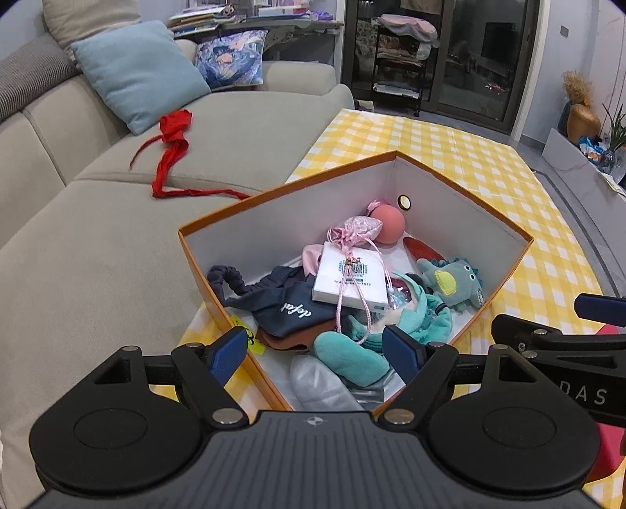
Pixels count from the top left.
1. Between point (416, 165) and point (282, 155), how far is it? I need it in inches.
Around 12.3 inches.
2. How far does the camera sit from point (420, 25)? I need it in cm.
Around 143.9 centimeters.
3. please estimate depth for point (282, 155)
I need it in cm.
Around 56.5 centimeters.
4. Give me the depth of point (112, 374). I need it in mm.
Around 68 millimeters.
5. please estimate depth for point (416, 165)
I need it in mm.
Around 335 millimeters.
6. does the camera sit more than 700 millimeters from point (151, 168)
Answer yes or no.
No.
